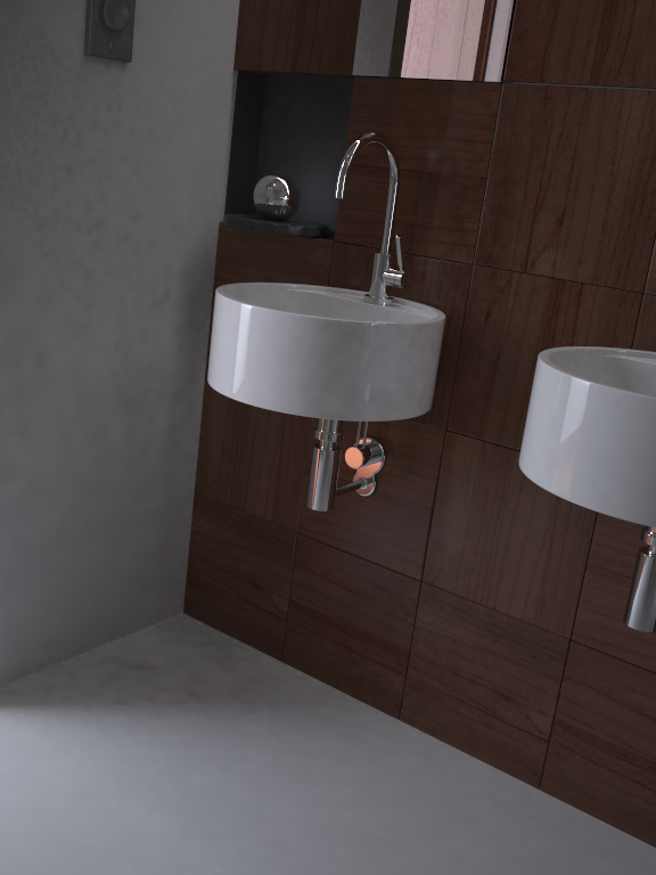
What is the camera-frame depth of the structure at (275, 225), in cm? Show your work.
Edges: (223, 219), (327, 232)
Actual span across the line of sight ≈ 22.2 cm
Span in the image = √((327 − 223)² + (232 − 219)²) = 105 px
Focal length ≈ 1010 px
Depth = focal length × actual span ÷ span in the image = 1010 × 22.2 ÷ 105 = 213.5 cm
